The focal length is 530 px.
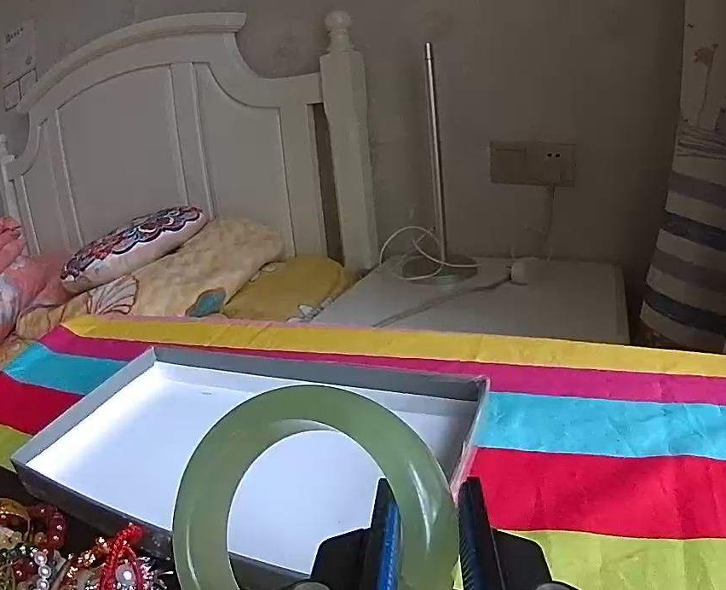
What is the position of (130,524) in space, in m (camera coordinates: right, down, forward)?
(-0.123, 0.113, 0.233)

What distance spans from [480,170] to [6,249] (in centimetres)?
120.1

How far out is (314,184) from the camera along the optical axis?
118.9cm

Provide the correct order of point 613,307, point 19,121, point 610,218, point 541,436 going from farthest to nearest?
point 19,121 → point 610,218 → point 613,307 → point 541,436

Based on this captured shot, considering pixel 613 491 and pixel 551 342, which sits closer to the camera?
pixel 613 491

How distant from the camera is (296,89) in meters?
1.114

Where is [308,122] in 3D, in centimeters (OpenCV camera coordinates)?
(-12.9, -39.0, 113.8)

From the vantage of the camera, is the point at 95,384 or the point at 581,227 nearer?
the point at 95,384

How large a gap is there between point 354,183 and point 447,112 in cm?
25.4

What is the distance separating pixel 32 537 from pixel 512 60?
3.470 feet

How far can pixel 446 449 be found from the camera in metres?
0.303

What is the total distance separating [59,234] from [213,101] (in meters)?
0.868

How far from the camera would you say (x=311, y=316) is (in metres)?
0.961

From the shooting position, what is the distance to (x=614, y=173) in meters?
0.950

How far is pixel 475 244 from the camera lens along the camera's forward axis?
44.10 inches

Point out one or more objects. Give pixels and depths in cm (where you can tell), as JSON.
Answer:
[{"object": "pale green jade bangle", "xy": [216, 477]}, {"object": "white headboard", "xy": [181, 145], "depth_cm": 129.6}]

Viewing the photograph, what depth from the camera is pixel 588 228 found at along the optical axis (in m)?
1.009

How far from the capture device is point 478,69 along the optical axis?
3.238 ft
